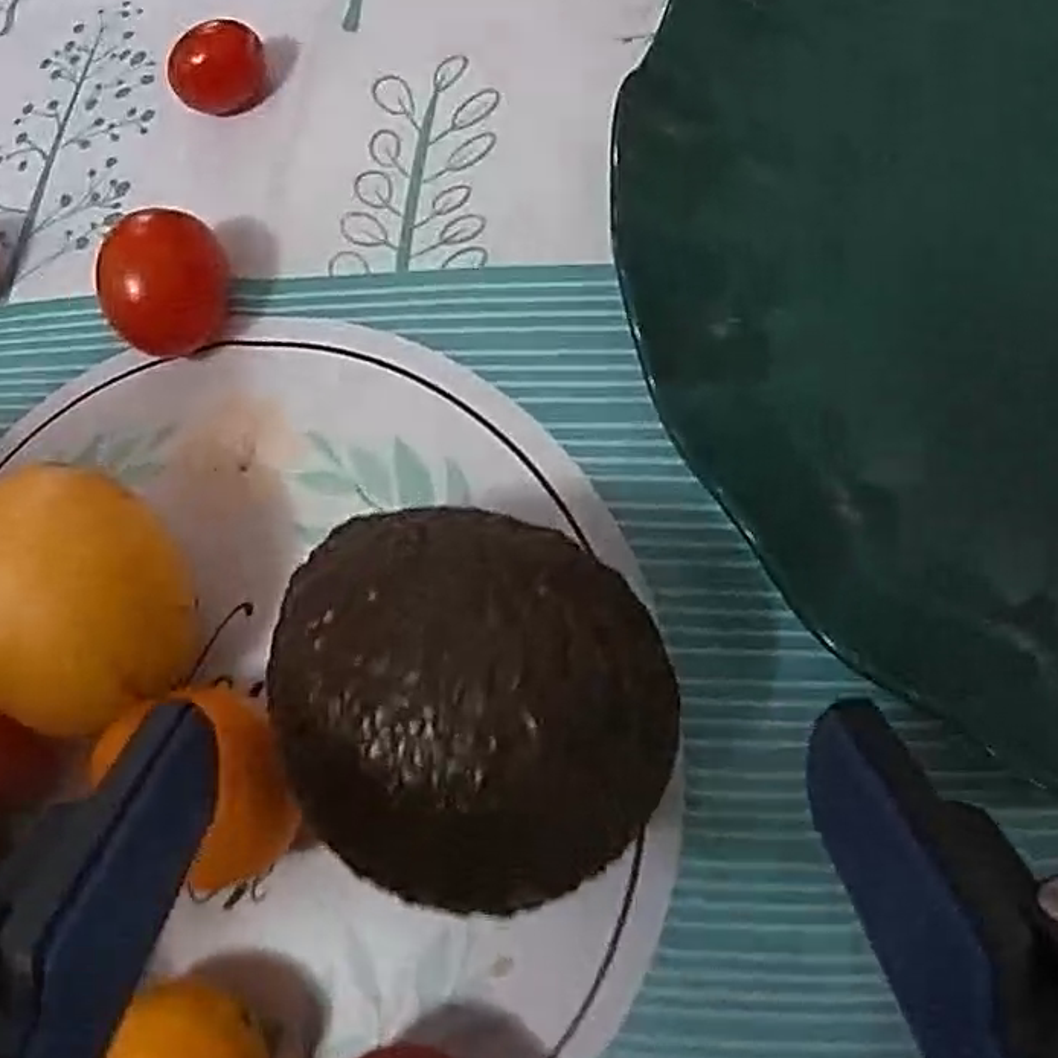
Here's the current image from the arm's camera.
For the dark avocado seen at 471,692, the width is 5.9 cm.
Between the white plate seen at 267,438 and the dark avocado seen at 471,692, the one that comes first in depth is the dark avocado.
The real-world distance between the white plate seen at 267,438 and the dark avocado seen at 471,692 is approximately 10.3 cm.
